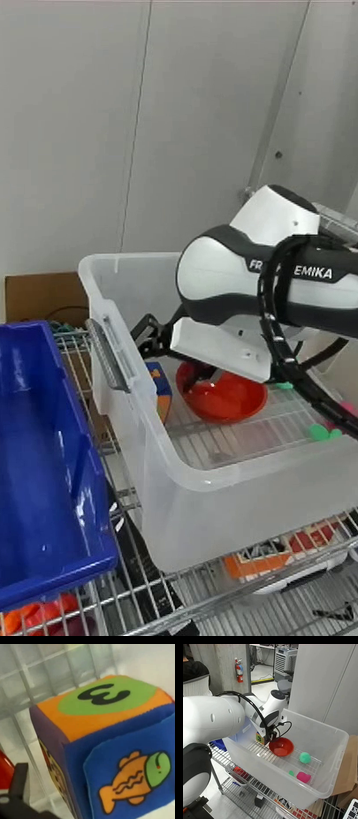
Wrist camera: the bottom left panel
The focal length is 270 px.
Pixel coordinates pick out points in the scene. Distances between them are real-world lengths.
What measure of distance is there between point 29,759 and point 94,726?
10.9 centimetres

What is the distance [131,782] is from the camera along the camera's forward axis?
160mm

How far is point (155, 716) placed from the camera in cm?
15.4

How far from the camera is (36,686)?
21.7cm

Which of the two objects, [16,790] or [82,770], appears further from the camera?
[82,770]

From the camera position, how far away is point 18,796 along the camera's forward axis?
11.9 centimetres

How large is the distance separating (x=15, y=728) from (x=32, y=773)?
0.048m

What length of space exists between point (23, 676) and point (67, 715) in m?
0.067

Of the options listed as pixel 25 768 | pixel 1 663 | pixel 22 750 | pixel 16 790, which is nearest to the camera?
pixel 16 790

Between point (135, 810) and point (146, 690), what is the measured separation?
73 mm

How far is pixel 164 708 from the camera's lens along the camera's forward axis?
15.4cm

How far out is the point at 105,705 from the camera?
16.8 cm

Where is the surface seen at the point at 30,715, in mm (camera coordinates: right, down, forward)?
(-42, -12, 197)

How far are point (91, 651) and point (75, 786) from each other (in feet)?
0.403

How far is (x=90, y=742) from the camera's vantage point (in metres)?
0.144

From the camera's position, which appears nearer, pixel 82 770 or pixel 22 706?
pixel 82 770

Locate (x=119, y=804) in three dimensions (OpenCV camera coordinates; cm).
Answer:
(1.9, 4.3, 16.2)

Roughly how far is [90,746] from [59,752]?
20 mm

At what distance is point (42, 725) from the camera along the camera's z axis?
0.574ft

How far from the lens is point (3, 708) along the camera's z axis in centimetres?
21.3

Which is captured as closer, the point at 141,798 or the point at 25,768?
the point at 25,768

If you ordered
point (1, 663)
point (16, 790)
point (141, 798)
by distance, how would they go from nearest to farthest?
point (16, 790), point (141, 798), point (1, 663)

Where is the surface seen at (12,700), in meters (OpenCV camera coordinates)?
(-0.060, -0.025, 0.213)
